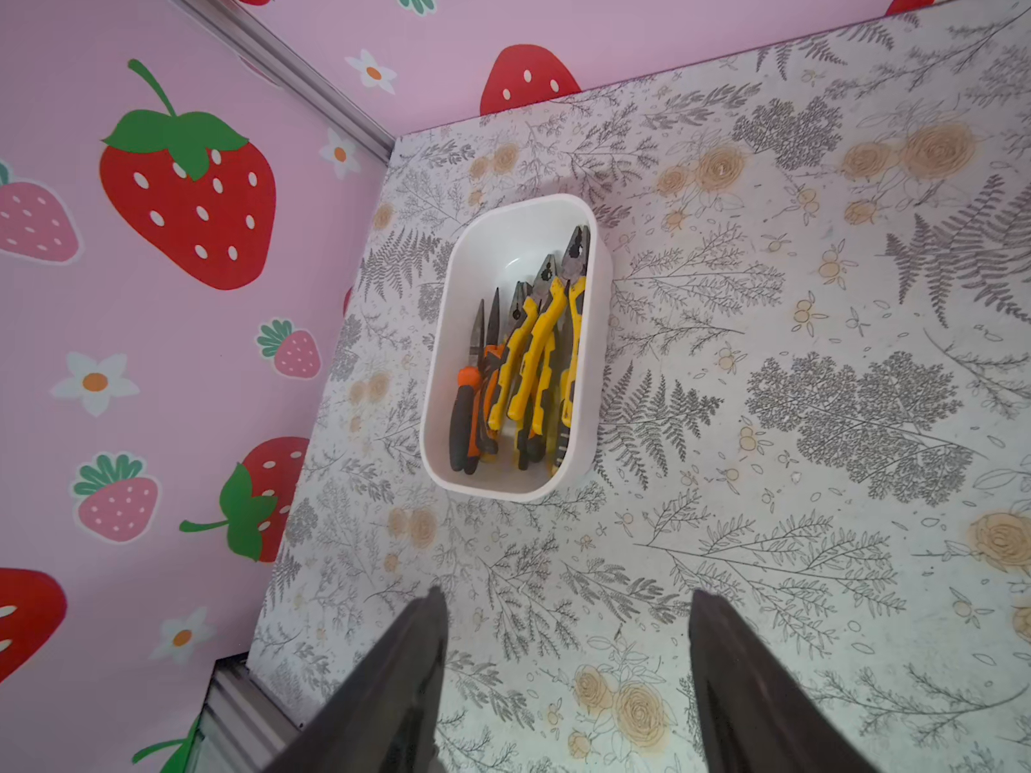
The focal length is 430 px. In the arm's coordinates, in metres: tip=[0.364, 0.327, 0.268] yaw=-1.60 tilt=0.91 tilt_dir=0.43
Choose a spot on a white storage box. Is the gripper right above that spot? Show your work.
White storage box: pixel (508, 239)
Where the gripper would land: (743, 563)
Offset right in the picture: about -0.185 m
Offset up in the picture: about 0.284 m
Picture right, in the arm's axes = (cos(yaw), sin(yaw)) = (cos(-1.60), sin(-1.60)) = (-0.029, -1.000)
Picture up, in the arm's axes = (-sin(yaw), cos(yaw)) = (1.000, -0.029)
Move = offset right * picture right + offset up * picture up = -0.185 * (-0.029, -1.000) + 0.284 * (1.000, -0.029) = (0.289, 0.177) m
Goal = tip + move = (0.364, 0.327) + (0.289, 0.177) = (0.653, 0.504) m
Length of the move = sqrt(0.289^2 + 0.177^2) = 0.339 m
Lined up (within 0.02 m)? 0.339 >= 0.02, so no
